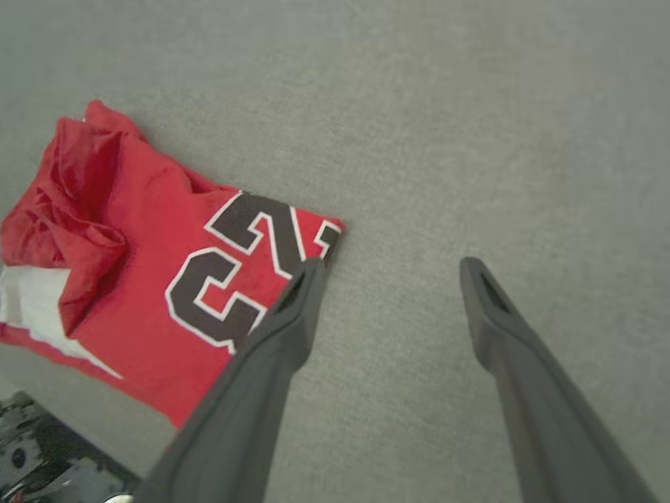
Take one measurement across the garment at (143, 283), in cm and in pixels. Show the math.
Actual size ≈ 14.8 cm
Opposite edges: (98, 378), (198, 173)
Apparent size = √((198 − 98)² + (378 − 173)²) = 228 px
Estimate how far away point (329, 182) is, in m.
0.23
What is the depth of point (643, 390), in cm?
18.6
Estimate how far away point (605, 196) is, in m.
0.21
